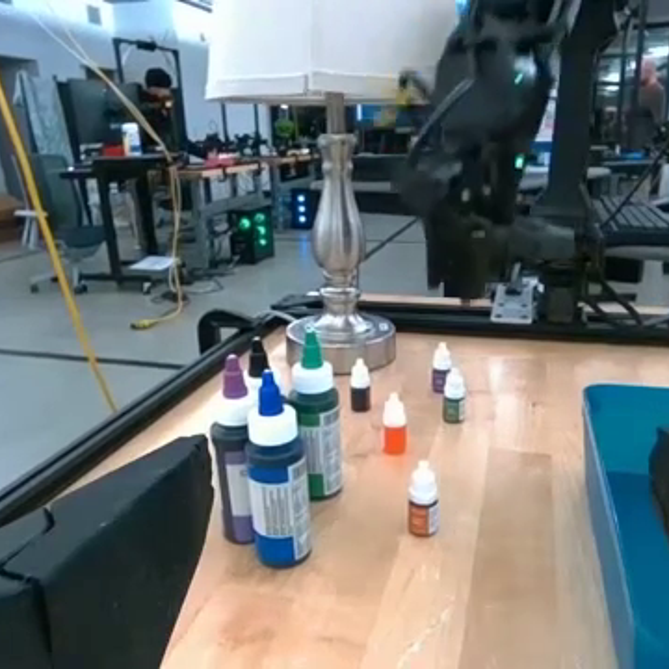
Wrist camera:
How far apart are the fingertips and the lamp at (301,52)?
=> 44.1 cm
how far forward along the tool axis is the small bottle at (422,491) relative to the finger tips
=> 23.1 cm
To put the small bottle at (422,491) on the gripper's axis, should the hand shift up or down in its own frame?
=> down
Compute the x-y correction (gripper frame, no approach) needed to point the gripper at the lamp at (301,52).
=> left: 6.6 cm, up: 10.7 cm
